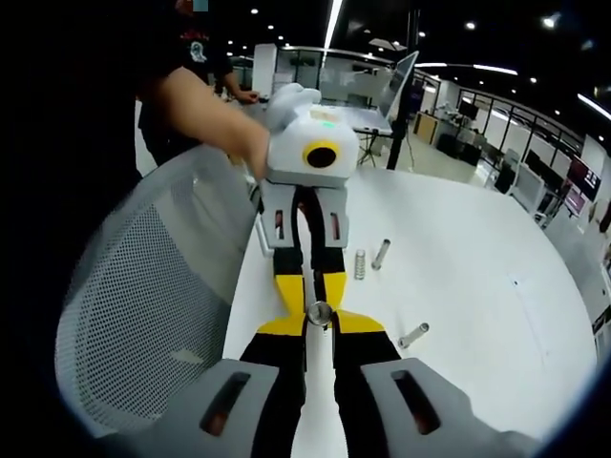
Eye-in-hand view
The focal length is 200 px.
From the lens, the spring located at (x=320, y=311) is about 124 millimeters away.
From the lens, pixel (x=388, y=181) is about 566 millimeters away.
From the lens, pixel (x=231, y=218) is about 331 millimeters away.
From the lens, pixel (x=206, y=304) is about 229 millimeters away.
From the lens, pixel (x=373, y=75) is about 4210 millimeters away.
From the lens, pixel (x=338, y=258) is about 171 millimeters away.
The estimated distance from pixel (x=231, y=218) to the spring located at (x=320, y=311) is 263 millimeters.
